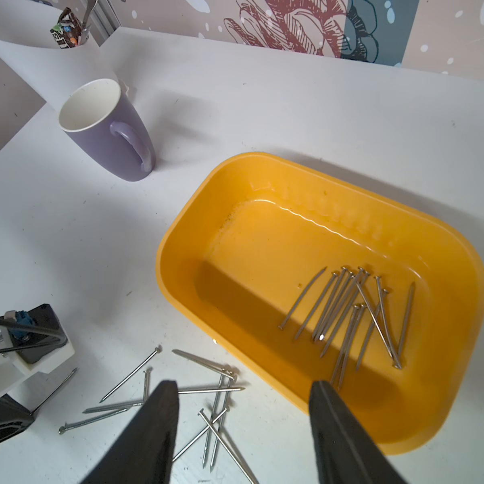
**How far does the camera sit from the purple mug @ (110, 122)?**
29.9 cm

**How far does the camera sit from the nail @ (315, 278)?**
27.1 cm

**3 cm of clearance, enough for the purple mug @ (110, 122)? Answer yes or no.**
no

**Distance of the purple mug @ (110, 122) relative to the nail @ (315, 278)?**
26.9 cm

